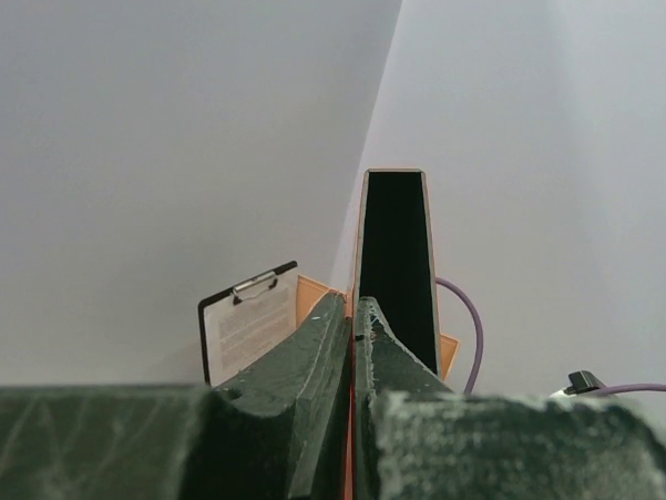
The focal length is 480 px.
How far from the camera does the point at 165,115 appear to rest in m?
0.67

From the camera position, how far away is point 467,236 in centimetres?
100.3

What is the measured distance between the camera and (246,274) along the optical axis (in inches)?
37.87

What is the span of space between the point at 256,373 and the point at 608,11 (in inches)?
37.56

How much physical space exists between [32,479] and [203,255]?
2.748ft

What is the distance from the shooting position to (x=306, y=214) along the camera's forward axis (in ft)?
3.39

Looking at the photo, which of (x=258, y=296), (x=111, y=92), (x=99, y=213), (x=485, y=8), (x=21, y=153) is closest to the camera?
(x=21, y=153)

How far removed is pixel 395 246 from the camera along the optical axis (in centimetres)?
15.4

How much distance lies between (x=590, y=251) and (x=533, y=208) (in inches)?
5.16

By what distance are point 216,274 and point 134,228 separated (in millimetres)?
207

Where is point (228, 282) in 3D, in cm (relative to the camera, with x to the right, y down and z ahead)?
(-19.6, 6.1, 93.0)

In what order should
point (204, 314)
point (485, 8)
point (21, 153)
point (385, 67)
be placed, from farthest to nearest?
point (385, 67) → point (485, 8) → point (204, 314) → point (21, 153)

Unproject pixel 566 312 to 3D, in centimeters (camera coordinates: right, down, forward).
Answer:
(46.2, 12.3, 91.1)

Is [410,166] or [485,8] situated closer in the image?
[485,8]

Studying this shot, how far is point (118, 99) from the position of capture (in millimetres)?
612

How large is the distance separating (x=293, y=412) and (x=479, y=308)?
39.94 inches

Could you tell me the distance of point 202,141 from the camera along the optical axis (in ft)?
2.43

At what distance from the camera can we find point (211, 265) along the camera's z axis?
34.33 inches

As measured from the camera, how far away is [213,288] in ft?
2.95

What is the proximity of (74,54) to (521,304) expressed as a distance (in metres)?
0.86

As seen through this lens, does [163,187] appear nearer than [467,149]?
Yes

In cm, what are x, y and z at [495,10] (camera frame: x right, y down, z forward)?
(31.1, -45.6, 88.6)
